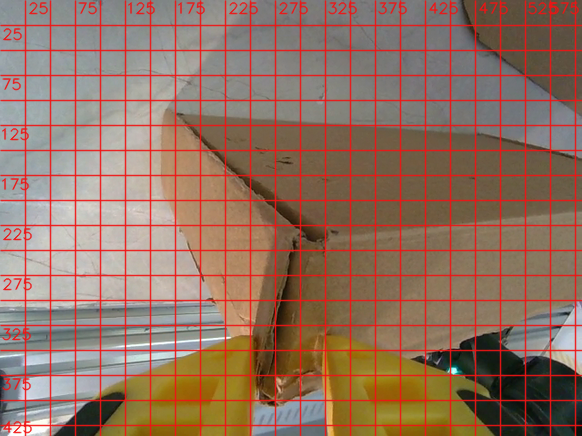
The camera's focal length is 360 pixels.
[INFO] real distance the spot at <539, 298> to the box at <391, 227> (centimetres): 12.1
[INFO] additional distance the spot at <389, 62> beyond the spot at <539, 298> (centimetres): 8.9
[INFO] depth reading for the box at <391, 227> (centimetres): 9.0
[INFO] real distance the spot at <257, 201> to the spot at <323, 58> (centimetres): 16.7
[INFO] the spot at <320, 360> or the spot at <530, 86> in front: spot at <320, 360>
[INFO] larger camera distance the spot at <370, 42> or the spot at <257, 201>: spot at <370, 42>
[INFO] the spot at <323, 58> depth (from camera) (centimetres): 22.9
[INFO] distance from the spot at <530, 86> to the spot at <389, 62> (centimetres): 17.5
